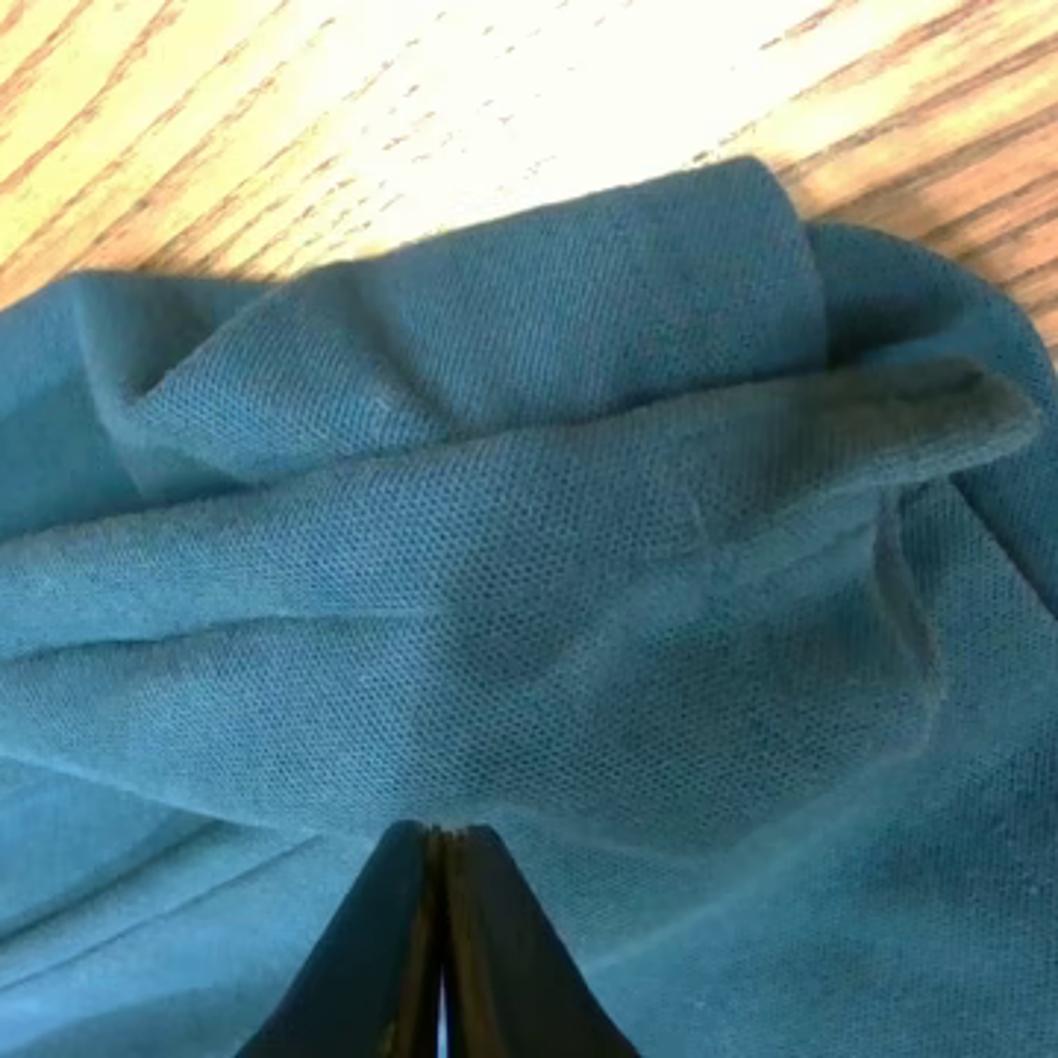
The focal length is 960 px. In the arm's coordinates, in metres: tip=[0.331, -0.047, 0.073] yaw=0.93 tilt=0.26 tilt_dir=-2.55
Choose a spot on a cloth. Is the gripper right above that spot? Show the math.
Cloth: pixel (553, 530)
Spot straight below the gripper: (509, 687)
Gap right in the image ≈ 0.004 m
Gap up in the image ≈ 0.022 m
Image right, in the arm's axes = (cos(yaw), sin(yaw)) = (cos(0.93), sin(0.93)) = (0.598, 0.802)
Image up, in the arm's axes = (-sin(yaw), cos(yaw)) = (-0.802, 0.598)
Move = gap right · image right + gap up · image up = 0.004 · (0.598, 0.802) + 0.022 · (-0.802, 0.598) = (-0.015, 0.016) m
New position = tip + move = (0.331, -0.047) + (-0.015, 0.016) = (0.316, -0.031) m
Distance to move = √((-0.015)² + 0.016²) = 0.022 m
Lined up (within 0.02 m)? 0.022 ≥ 0.02, so no
